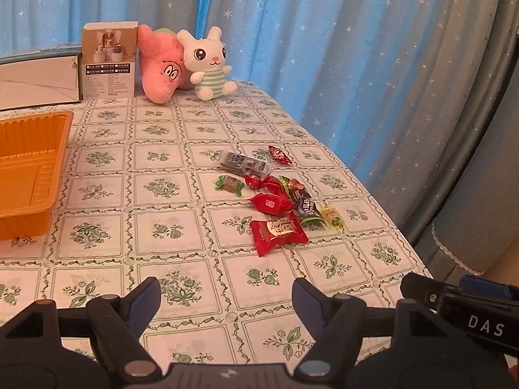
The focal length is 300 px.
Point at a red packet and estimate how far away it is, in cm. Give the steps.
Location: (270, 234)
Opposite edges: (254, 239), (300, 225)
Apparent span = √((300 - 254)² + (239 - 225)²) = 48 px
Real span ≈ 6.3 cm
Distance = focal length · real span / apparent span = 300 · 6.3 / 48 = 39.4 cm
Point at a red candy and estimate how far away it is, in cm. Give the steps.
Location: (270, 203)
Opposite edges: (252, 202), (293, 206)
Apparent span = √((293 - 252)² + (206 - 202)²) = 41 px
Real span ≈ 6.0 cm
Distance = focal length · real span / apparent span = 300 · 6.0 / 41 = 43.9 cm
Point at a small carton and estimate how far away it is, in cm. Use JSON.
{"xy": [107, 42], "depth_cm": 57.4}
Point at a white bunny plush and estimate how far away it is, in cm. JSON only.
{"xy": [205, 57], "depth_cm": 64.7}
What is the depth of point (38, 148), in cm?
45.7
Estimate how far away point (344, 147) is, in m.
1.14
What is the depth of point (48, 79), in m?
0.56
